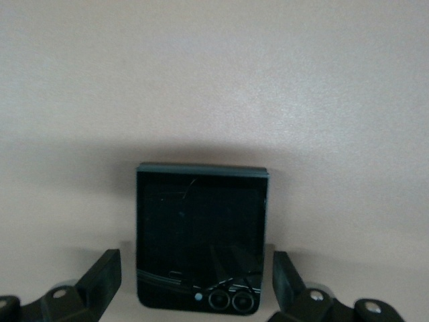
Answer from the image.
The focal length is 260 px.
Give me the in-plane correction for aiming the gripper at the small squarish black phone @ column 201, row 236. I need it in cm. 0 centimeters right and 2 centimeters up
